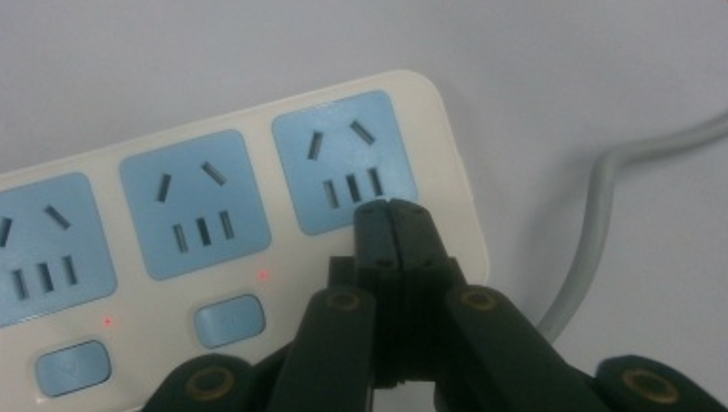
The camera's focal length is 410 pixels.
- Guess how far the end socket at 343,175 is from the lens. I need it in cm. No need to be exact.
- Roughly 12 centimetres from the viewpoint.
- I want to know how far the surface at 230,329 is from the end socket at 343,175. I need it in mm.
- Around 52 millimetres, point to point.
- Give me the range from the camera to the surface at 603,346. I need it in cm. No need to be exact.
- It's 15 centimetres away.
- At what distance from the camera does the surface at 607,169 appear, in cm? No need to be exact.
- I'd say 14 centimetres.
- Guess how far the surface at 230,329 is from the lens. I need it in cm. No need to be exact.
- Approximately 11 centimetres.
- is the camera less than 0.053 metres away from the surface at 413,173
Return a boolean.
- False
